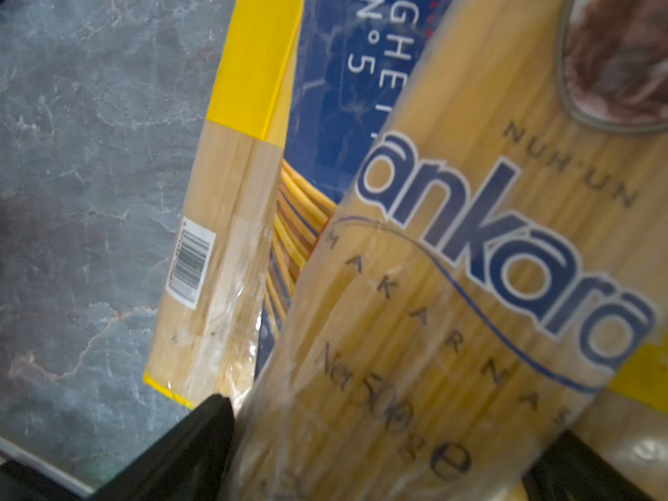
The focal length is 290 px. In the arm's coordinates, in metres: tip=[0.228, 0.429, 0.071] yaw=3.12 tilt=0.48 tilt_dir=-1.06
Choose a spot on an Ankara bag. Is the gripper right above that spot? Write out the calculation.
Ankara bag: pixel (490, 254)
Going straight down, the gripper lands at: (368, 408)
Gap right in the picture: about 0.033 m
Gap up in the picture: about 0.050 m
Picture right, in the arm's axes = (cos(yaw), sin(yaw)) = (cos(3.12), sin(3.12)) = (-1.000, 0.022)
Picture up, in the arm's axes = (-sin(yaw), cos(yaw)) = (-0.022, -1.000)
Move = gap right * picture right + gap up * picture up = 0.033 * (-1.000, 0.022) + 0.050 * (-0.022, -1.000) = (-0.034, -0.049) m
Goal = tip + move = (0.228, 0.429) + (-0.034, -0.049) = (0.194, 0.380) m
Distance to move = sqrt((-0.034)^2 + (-0.049)^2) = 0.060 m
Lined up (within 0.02 m)? 0.060 >= 0.02, so no
